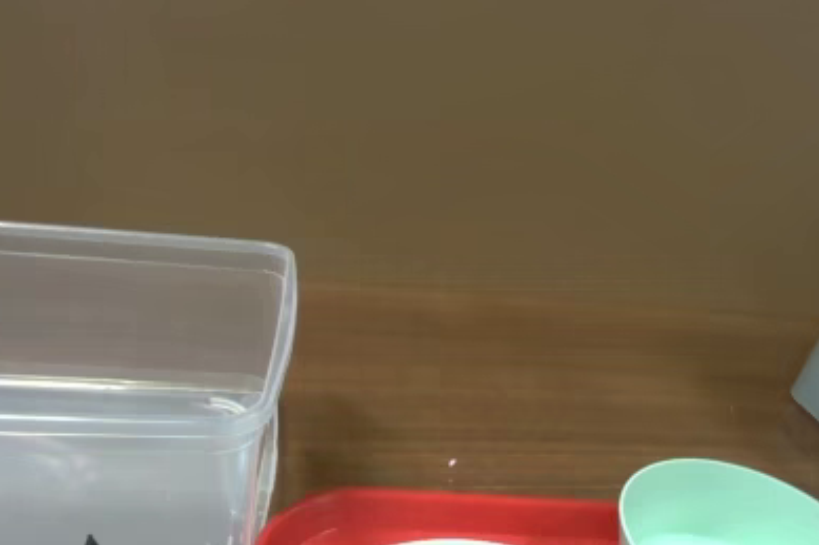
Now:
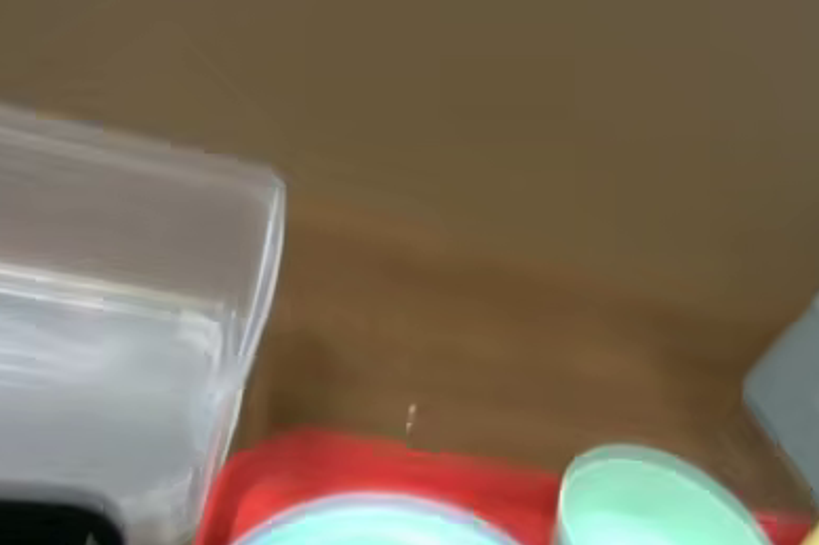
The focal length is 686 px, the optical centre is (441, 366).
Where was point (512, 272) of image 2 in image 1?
[533, 320]
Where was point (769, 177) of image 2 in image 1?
[773, 189]
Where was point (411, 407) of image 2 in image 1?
[451, 460]
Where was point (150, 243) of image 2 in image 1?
[170, 326]
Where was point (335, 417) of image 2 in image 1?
[373, 473]
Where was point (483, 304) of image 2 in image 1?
[508, 351]
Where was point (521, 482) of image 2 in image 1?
[577, 515]
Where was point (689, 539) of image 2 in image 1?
out of view
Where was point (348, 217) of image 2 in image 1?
[363, 292]
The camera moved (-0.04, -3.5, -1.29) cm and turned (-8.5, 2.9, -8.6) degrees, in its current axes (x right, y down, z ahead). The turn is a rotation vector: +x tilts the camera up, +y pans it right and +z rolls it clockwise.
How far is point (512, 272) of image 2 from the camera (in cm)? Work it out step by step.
Same point in image 1: (533, 320)
Lens distortion: small
Without the rotation = (533, 320) rotated by (8.5, -2.9, 8.6) degrees = (513, 229)
Disparity in y = 229 − 272 = -43 px
Pixels from centre = 229 − 366 = -137 px
Depth = (focal length × move down − pixels from centre × move ahead) ÷ disparity = (686 × (-3.5) − (-137) × (-1.29)) ÷ (-43) = (-2401 − 176.73) ÷ (-43) = -2577.73 ÷ (-43) = 59.9 cm
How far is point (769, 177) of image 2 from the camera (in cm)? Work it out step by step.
Same point in image 1: (773, 189)
Lens distortion: small
Without the rotation = (773, 189) rotated by (8.5, -2.9, 8.6) degrees = (776, 133)
Disparity in y = 133 − 177 = -44 px
Pixels from centre = 133 − 366 = -233 px
Depth = (focal length × move down − pixels from centre × move ahead) ÷ disparity = (686 × (-3.5) − (-233) × (-1.29)) ÷ (-44) = (-2401 − 300.57) ÷ (-44) = -2701.57 ÷ (-44) = 61.4 cm
